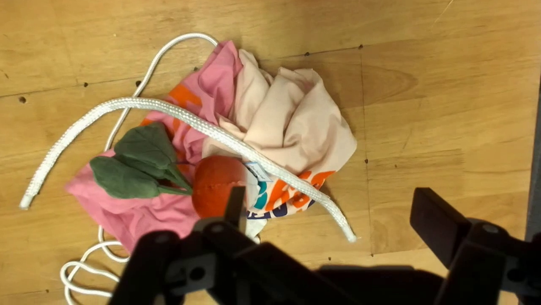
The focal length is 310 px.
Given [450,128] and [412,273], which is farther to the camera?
[450,128]

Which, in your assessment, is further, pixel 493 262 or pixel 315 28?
pixel 315 28

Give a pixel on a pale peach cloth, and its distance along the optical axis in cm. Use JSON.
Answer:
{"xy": [304, 114], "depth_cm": 35.1}

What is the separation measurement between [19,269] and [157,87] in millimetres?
372

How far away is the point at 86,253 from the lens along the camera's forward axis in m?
0.472

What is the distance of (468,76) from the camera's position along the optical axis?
402mm

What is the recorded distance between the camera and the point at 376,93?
408 mm

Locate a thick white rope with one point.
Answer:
(237, 145)

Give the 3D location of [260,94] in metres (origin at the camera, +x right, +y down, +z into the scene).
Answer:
(-0.013, -0.068, 0.351)

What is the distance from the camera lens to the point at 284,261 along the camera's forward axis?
90 millimetres

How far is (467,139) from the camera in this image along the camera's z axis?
42.5 cm

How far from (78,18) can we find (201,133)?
0.222m

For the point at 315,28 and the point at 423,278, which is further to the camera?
the point at 315,28

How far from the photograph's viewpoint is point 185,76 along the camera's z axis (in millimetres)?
406

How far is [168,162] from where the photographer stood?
0.348 meters

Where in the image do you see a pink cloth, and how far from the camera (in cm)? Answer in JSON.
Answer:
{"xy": [165, 215], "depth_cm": 37.4}

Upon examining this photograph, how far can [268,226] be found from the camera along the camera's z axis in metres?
0.465

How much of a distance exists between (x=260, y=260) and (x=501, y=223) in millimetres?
511

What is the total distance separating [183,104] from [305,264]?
0.989 ft

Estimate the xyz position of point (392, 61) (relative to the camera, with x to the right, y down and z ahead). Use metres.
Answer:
(0.155, -0.119, 0.397)
